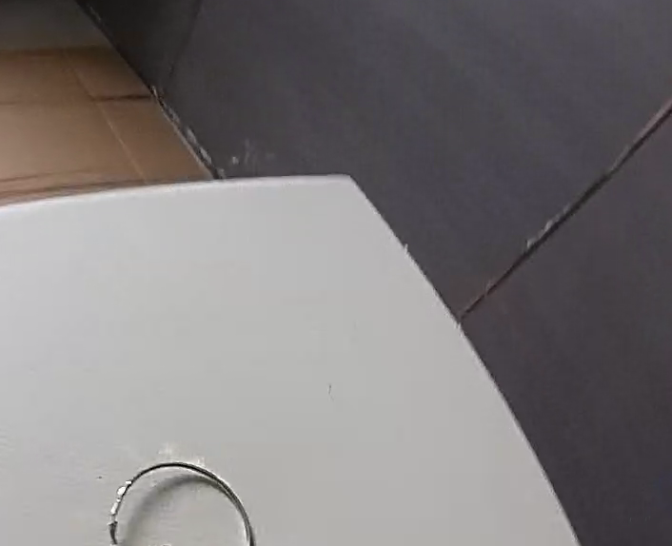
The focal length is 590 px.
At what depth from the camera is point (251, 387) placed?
0.228 meters

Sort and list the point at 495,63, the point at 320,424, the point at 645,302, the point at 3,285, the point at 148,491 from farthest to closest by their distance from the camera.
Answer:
the point at 495,63, the point at 645,302, the point at 320,424, the point at 3,285, the point at 148,491

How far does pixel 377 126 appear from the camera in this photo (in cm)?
78.5

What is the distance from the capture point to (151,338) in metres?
0.220

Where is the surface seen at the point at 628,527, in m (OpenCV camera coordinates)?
(0.350, 0.249, 0.566)

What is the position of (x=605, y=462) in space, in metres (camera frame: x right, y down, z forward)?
(0.315, 0.184, 0.592)

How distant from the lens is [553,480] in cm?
64.1

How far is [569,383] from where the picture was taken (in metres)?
0.627

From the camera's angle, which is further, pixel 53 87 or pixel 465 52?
pixel 53 87

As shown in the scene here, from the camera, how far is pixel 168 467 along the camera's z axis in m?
0.187

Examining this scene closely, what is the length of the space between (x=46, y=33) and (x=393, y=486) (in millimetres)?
1343

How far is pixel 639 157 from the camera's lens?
1.793ft

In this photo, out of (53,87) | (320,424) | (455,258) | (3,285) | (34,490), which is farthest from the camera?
(53,87)

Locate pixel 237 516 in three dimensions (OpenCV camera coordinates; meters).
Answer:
(-0.033, 0.084, 0.188)

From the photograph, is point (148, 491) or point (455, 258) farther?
point (455, 258)

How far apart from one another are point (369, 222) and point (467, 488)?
0.529 feet

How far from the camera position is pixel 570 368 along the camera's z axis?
624mm

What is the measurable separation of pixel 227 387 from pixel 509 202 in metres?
0.523

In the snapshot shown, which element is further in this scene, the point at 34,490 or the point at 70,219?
the point at 70,219

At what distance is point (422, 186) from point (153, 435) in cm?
60.7

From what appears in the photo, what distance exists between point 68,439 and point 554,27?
63.6 centimetres

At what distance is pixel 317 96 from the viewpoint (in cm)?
85.4

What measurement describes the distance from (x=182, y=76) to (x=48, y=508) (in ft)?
3.461
